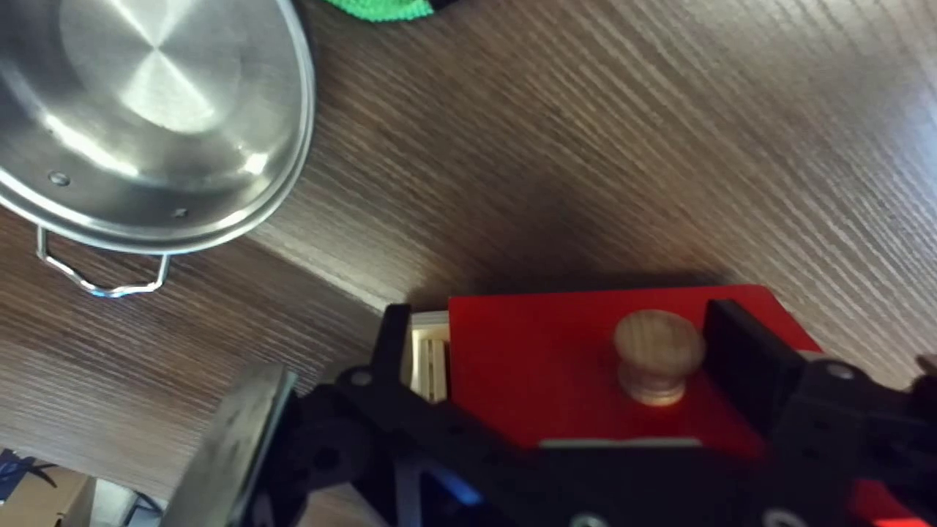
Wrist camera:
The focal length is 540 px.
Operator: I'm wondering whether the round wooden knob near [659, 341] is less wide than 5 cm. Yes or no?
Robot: Yes.
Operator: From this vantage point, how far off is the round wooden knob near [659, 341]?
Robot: ~140 mm.
